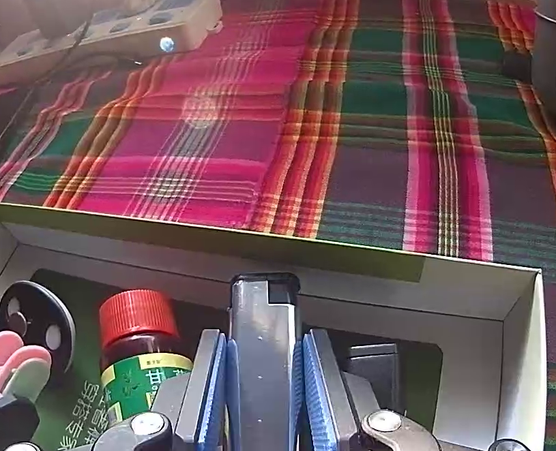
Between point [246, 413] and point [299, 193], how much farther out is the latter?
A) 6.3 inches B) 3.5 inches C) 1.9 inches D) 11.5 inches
B
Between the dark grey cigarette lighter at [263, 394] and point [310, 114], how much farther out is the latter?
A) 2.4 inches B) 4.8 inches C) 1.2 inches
B
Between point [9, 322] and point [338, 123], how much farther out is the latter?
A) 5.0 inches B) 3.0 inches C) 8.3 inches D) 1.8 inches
B
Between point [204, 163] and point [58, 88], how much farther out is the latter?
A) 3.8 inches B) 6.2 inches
A
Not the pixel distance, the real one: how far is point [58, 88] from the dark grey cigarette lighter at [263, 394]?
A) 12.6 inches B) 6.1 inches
A
